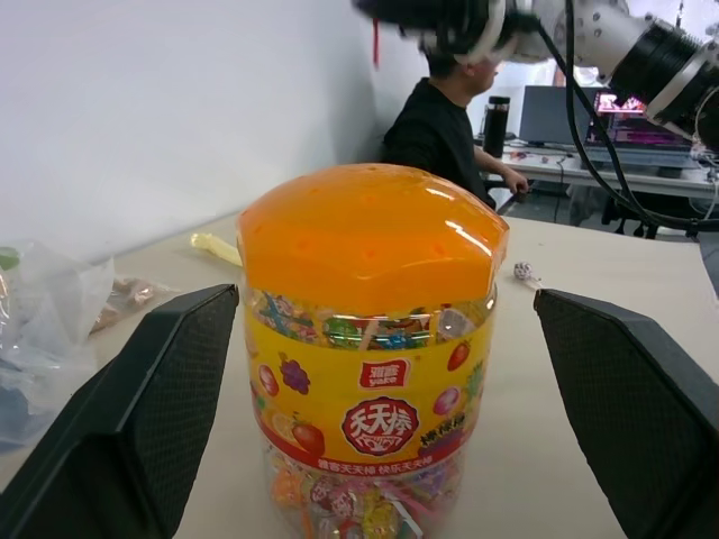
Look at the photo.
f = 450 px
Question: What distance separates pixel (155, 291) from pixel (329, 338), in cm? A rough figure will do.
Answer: around 40 cm

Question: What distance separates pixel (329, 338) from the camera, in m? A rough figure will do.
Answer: around 0.17 m

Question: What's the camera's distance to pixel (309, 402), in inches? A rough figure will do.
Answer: around 7 in

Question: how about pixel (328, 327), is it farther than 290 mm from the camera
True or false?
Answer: false

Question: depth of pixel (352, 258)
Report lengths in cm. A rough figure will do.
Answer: around 17 cm

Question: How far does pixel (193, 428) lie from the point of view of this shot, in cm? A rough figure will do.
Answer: around 7 cm

